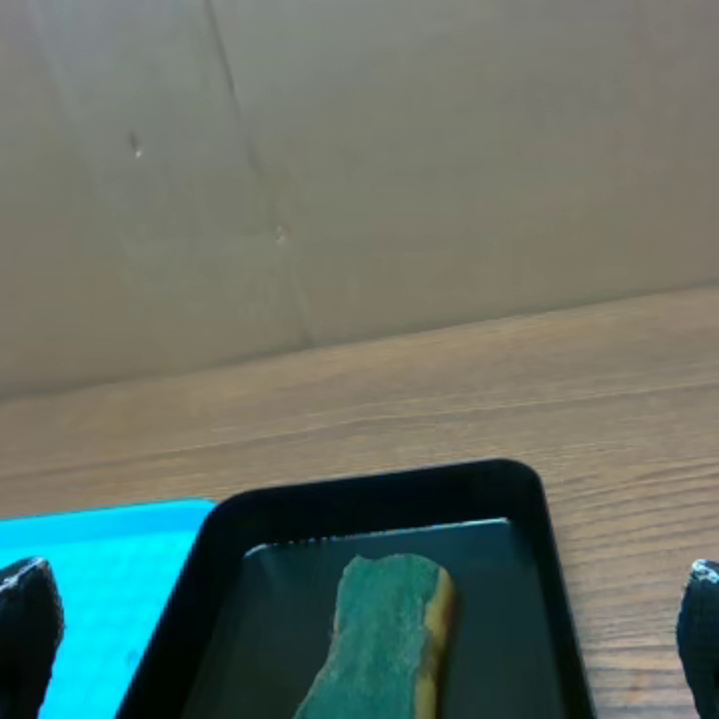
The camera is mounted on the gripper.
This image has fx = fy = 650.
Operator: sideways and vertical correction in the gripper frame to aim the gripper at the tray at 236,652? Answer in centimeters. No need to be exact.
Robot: left by 7 centimeters; down by 20 centimeters
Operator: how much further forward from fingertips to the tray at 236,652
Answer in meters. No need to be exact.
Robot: 0.16 meters
